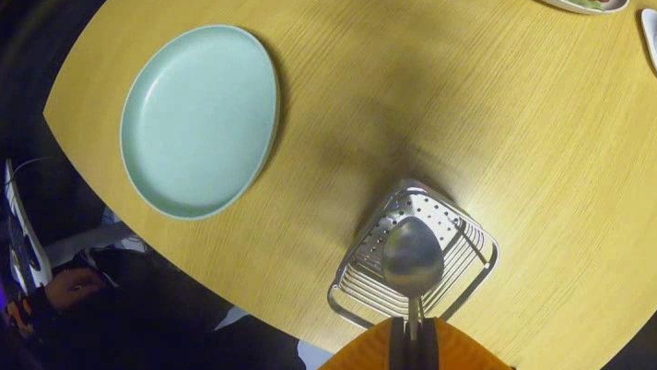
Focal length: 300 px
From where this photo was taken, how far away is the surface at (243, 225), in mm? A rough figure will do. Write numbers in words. Three hundred two millimetres
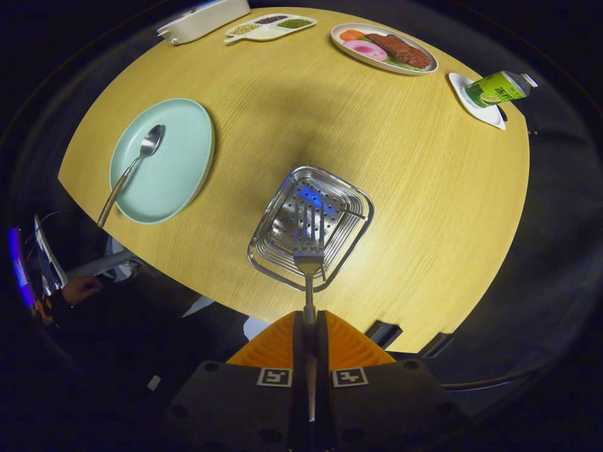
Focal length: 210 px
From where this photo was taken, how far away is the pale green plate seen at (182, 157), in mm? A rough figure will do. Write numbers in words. Two hundred forty-one millimetres
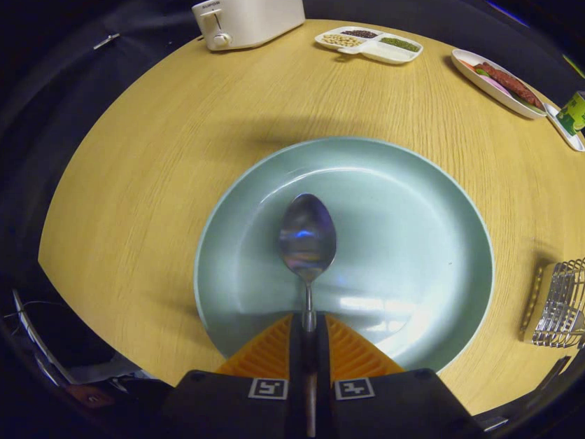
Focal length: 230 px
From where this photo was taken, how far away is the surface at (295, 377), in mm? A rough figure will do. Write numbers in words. Sixty-nine millimetres
